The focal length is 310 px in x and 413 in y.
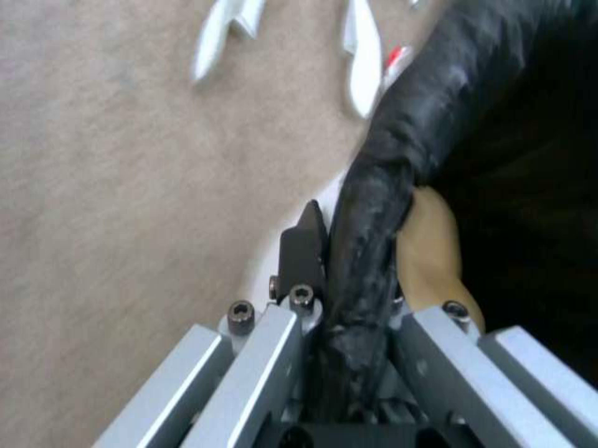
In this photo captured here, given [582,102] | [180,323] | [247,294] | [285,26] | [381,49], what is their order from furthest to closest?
[381,49]
[285,26]
[247,294]
[180,323]
[582,102]

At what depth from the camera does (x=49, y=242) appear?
320 millimetres

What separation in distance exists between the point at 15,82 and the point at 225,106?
0.812 feet

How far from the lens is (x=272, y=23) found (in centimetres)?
56.1

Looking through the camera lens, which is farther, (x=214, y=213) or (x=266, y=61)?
(x=266, y=61)

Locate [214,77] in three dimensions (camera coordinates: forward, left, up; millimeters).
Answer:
(470, 131, 171)

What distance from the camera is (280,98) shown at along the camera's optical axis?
0.511 metres

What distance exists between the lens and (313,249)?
11.0 centimetres

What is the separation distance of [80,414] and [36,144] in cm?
23.1

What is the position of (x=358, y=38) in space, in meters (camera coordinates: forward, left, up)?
(0.573, -0.113, 0.263)

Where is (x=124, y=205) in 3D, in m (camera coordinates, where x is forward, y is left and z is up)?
(0.361, 0.208, 0.016)

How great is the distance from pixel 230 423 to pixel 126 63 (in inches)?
18.33

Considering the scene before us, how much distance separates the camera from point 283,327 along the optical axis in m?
0.084

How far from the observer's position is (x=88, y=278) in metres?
0.324

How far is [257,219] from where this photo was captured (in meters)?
0.422

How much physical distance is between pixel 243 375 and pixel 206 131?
40.3 cm

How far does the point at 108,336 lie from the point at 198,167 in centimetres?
18.7

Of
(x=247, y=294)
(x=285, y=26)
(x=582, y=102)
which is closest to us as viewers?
(x=582, y=102)

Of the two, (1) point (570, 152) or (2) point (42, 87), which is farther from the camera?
(2) point (42, 87)

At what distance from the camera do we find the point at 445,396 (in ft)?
0.250

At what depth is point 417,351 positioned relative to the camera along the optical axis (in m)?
0.086

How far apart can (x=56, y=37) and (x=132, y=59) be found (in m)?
0.089

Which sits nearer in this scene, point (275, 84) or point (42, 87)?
point (42, 87)
